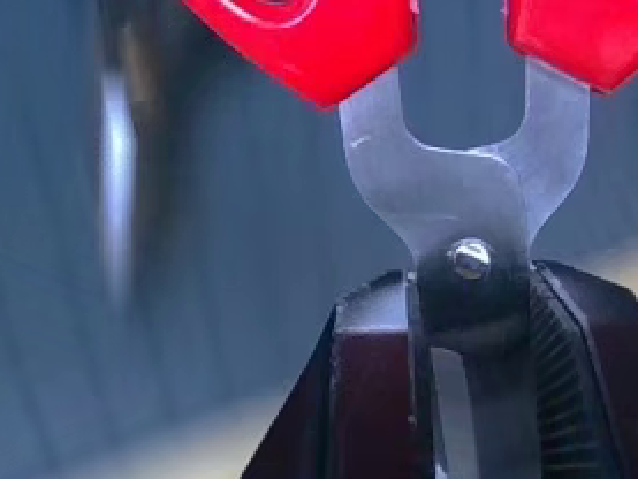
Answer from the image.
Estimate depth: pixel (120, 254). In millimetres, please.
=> 353 mm.
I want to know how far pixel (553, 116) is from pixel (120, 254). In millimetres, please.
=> 278 mm.
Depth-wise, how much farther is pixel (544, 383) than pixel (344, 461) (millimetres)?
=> 24 mm.
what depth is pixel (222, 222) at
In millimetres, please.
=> 366 mm.
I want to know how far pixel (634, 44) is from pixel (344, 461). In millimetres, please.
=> 53 mm.
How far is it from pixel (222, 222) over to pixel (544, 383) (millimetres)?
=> 283 mm.
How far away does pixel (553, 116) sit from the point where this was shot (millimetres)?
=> 95 mm.
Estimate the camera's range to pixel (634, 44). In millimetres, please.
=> 90 mm.
